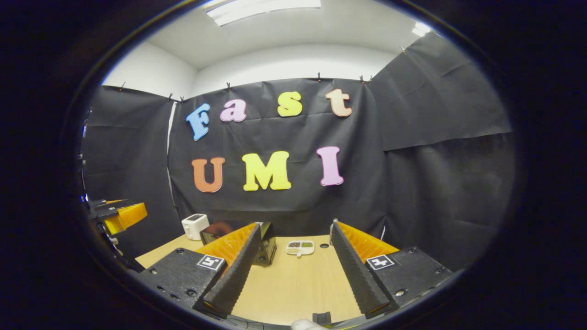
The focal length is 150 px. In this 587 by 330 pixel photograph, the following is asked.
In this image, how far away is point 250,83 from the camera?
1.126m

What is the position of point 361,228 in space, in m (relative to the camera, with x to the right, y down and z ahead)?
(0.512, 0.519, 0.957)

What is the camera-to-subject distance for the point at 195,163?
37.22 inches

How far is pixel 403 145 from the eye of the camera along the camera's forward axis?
0.741 meters

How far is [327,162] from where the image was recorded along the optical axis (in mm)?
1021

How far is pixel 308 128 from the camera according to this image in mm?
1064

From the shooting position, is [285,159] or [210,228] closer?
[210,228]

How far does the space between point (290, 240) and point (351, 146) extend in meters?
0.859

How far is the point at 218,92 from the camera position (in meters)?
1.050

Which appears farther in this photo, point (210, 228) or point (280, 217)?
point (280, 217)

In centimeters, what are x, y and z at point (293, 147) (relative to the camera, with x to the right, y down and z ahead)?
(-0.9, -17.5, 106.6)

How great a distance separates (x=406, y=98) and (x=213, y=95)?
5.078ft

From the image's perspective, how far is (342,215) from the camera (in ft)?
3.230

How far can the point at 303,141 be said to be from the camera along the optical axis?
1060 mm

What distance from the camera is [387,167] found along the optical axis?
0.949m

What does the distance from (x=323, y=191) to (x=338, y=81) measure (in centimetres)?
113.0

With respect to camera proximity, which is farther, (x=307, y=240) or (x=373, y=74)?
(x=373, y=74)

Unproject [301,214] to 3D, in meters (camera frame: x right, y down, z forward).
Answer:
(0.044, 0.377, 1.007)

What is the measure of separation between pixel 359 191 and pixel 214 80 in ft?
5.807

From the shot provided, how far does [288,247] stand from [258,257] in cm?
23.8

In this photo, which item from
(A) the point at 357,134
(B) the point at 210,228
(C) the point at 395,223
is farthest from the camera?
(A) the point at 357,134

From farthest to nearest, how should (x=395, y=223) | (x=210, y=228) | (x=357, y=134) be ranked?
(x=357, y=134) → (x=395, y=223) → (x=210, y=228)

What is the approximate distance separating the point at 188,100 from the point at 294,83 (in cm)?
100.4
